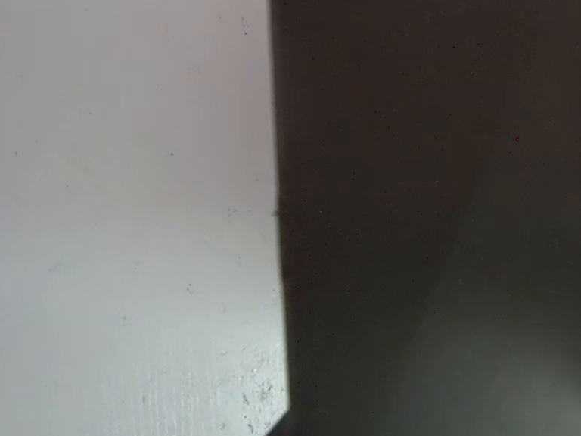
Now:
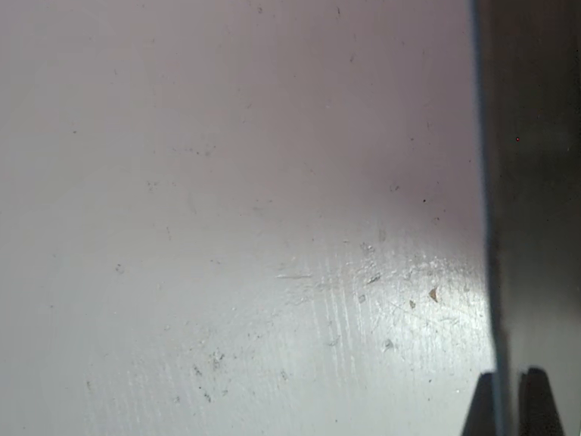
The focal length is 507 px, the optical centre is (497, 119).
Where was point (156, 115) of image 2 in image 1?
[245, 148]
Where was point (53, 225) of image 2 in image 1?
[139, 242]
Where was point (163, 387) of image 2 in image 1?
[212, 413]
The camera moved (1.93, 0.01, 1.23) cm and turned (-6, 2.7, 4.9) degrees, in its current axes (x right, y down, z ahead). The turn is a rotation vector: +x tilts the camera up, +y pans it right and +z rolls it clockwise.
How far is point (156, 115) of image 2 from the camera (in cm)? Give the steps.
In image 1: (245, 148)
Lens distortion: small
With the camera's turn undone = (245, 148) rotated by (6, -2.7, -4.9) degrees = (216, 118)
Parallax in x = 216 - 156 = 60 px
Pixels from centre = 216 - 497 = -281 px
Depth = (focal length × move right - pixels from centre × move ahead) / parallax = (507 × 1.93 - (-281) × 1.23) / 60 = (978.51 - (-345.63)) / 60 = 1324.14 / 60 = 22.1 cm
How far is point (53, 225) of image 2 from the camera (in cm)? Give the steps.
In image 1: (139, 242)
Lens distortion: small, but non-square pixels can throw off triangulation
Depth ≈ 21.7 cm
